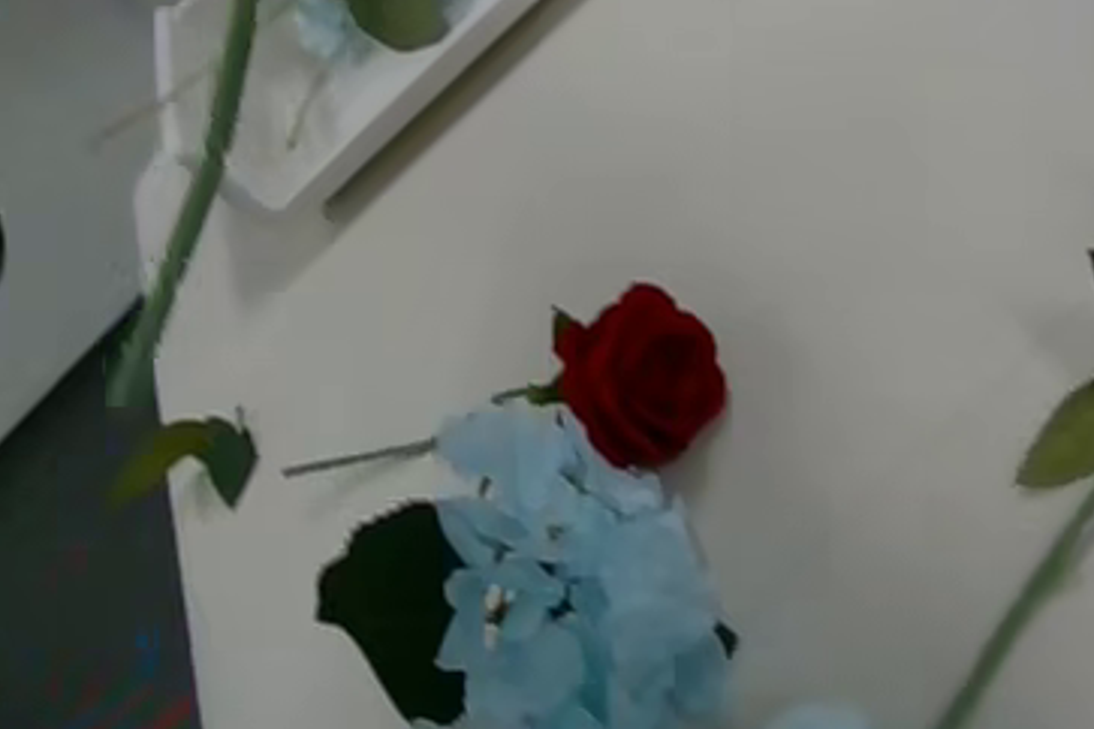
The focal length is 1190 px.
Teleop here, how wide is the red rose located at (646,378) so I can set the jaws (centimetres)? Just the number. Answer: 7.3
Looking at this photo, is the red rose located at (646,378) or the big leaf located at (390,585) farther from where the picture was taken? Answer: red rose
